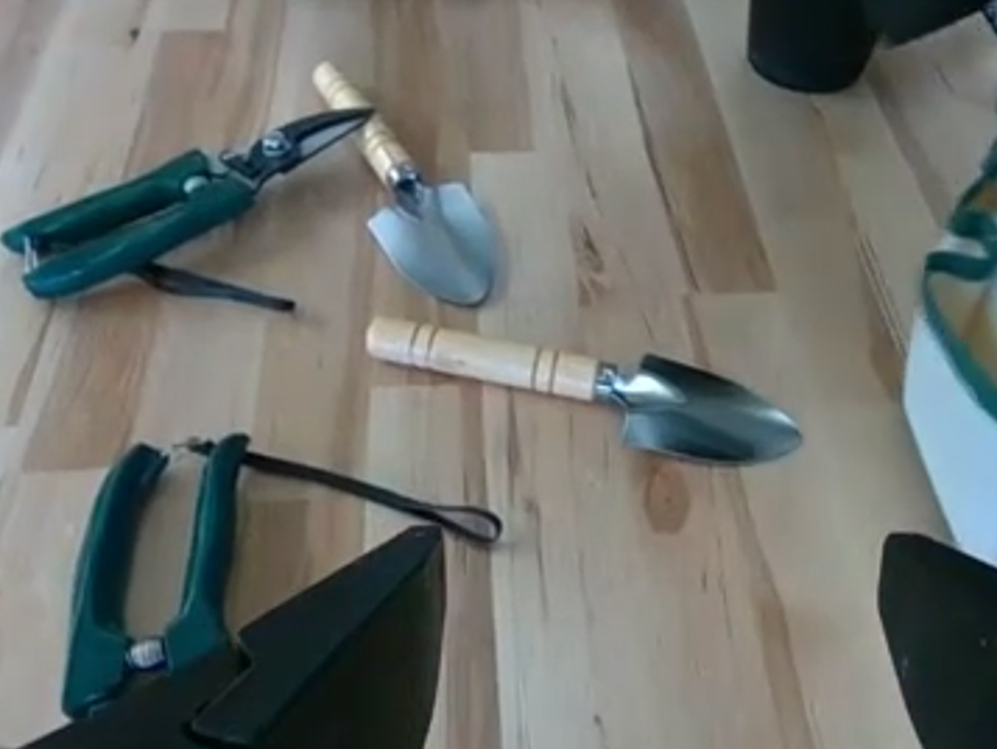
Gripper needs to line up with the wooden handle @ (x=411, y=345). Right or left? Left
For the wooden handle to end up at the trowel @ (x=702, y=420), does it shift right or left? Right
